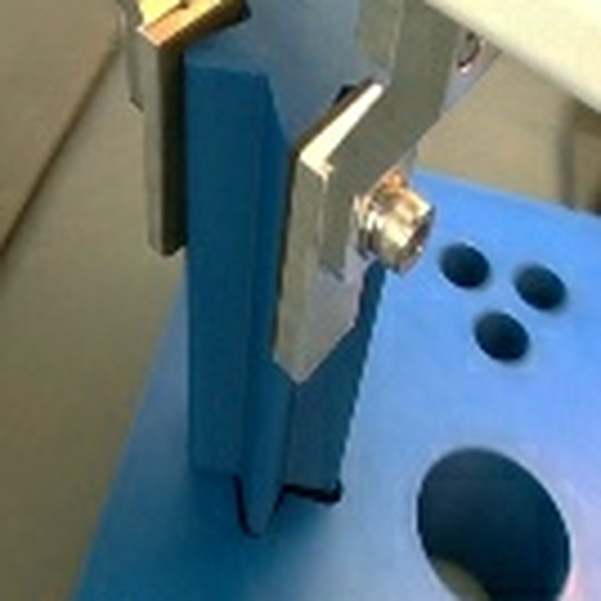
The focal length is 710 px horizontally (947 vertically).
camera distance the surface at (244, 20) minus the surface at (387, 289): -10.8 cm
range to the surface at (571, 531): 20.4 cm
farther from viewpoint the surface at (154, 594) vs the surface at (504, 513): The surface at (504, 513)
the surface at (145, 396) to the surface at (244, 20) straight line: 9.8 cm
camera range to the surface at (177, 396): 21.0 cm
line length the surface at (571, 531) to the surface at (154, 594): 11.7 cm
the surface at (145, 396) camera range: 20.8 cm
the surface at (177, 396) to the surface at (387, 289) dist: 8.0 cm
